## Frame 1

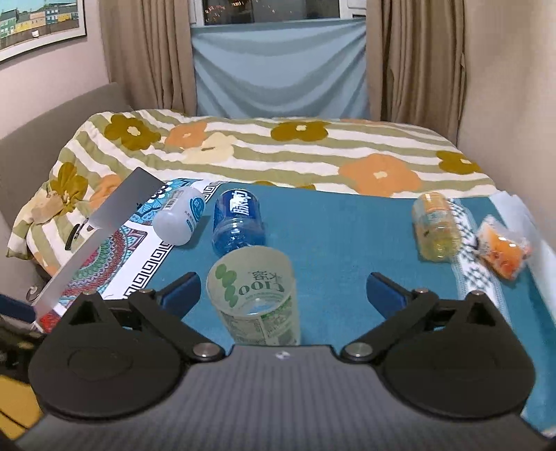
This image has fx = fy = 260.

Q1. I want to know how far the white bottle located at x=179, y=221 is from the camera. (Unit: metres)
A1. 0.331 metres

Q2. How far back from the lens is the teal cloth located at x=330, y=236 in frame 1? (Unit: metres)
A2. 0.354 metres

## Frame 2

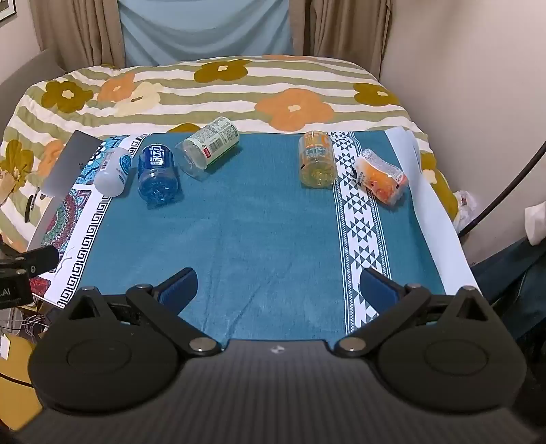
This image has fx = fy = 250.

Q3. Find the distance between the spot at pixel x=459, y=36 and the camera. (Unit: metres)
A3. 0.576 metres

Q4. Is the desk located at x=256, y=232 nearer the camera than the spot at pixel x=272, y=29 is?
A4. yes

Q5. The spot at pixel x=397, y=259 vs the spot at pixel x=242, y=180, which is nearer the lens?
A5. the spot at pixel x=397, y=259

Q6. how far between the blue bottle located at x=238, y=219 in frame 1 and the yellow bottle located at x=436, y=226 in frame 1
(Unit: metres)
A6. 0.240 metres

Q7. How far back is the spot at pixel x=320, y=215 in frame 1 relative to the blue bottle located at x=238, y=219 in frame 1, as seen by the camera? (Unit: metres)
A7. 0.096 metres

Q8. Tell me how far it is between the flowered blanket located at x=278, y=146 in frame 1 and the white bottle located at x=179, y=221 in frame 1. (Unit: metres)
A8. 0.771 metres

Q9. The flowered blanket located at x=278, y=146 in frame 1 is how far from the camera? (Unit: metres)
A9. 1.034 metres

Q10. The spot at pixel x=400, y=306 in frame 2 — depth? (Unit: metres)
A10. 0.073 metres

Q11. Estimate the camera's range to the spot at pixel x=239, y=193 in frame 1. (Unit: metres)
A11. 0.343 metres

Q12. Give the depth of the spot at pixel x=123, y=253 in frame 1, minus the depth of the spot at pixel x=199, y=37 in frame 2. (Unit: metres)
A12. -0.941 metres

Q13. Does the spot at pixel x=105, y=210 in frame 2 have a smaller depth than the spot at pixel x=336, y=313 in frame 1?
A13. no

